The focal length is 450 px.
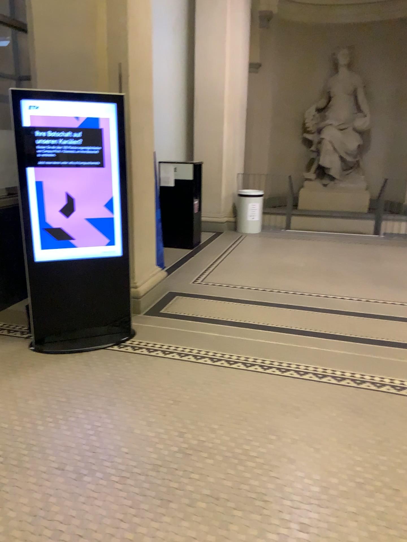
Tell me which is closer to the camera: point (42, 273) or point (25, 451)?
point (25, 451)

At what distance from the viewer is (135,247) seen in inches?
162

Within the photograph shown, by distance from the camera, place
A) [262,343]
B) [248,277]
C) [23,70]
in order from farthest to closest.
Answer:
1. [248,277]
2. [23,70]
3. [262,343]

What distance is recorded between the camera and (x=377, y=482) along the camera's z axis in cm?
209

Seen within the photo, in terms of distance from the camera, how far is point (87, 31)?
346 cm

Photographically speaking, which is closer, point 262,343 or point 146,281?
point 262,343

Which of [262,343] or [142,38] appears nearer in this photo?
[262,343]

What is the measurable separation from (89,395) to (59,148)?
1672 mm

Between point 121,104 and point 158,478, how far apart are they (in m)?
2.52

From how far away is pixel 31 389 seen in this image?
281 centimetres

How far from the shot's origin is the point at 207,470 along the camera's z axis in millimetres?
2148

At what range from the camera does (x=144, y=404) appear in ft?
8.75

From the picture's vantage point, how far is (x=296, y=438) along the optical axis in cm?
239

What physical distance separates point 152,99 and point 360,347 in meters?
3.21

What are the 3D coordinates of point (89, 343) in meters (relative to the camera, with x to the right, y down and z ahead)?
(-0.86, 0.59, 3.39)

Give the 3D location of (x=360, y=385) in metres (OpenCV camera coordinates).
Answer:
(1.03, 0.78, 2.93)

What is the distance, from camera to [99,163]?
3.23 m

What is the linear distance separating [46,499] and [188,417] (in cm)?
86

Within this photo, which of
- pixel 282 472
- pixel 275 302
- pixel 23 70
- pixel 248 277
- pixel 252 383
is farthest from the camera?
pixel 248 277

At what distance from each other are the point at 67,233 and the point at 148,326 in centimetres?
104

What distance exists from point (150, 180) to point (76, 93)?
3.90 feet

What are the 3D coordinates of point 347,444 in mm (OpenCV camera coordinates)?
(755, 936, 2344)

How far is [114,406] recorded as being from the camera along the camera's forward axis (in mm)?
2637
